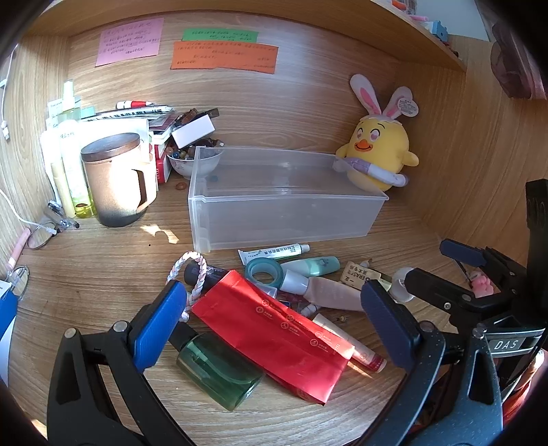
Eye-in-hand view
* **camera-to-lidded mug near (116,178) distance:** 20.2 cm
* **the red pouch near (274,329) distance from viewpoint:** 14.6 cm
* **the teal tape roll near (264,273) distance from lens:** 22.8 cm
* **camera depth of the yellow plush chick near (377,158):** 37.4 cm
